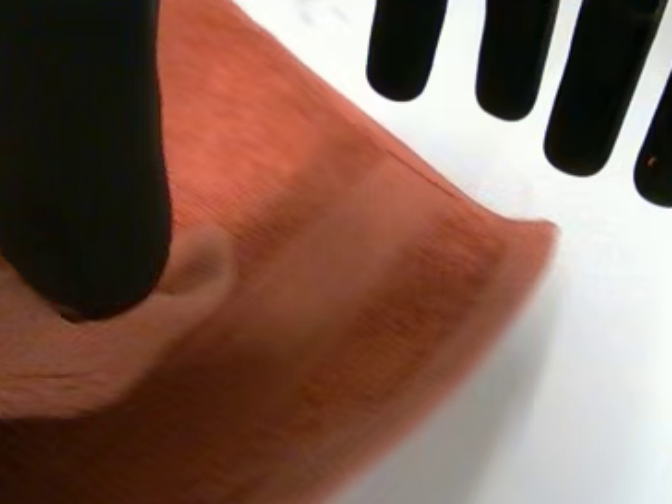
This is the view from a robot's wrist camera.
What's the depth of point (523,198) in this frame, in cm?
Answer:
It's 29.4 centimetres away.
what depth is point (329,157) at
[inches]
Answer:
About 9.6 inches from the camera.
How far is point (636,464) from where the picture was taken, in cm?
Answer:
About 23.2 centimetres from the camera.
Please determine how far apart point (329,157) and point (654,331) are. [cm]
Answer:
The distance is about 14.8 centimetres.
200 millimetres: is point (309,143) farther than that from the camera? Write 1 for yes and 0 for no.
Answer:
1
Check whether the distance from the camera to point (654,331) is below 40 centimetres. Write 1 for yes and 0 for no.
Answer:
1
